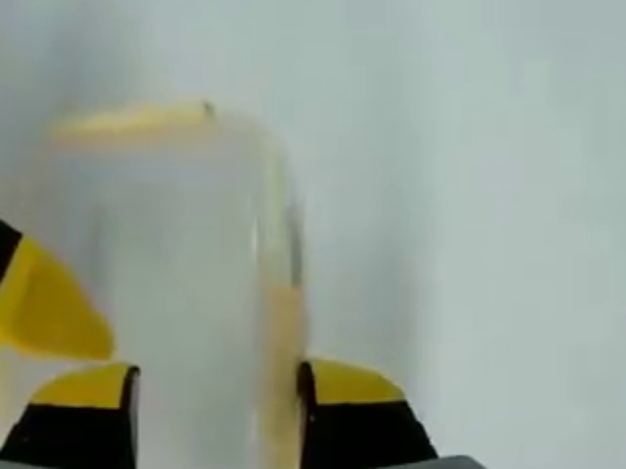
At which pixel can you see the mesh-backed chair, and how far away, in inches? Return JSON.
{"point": null, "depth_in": null}

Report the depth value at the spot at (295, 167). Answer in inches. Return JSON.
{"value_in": 7.9}

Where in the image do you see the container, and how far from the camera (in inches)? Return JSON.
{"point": [165, 231], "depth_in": 7.9}

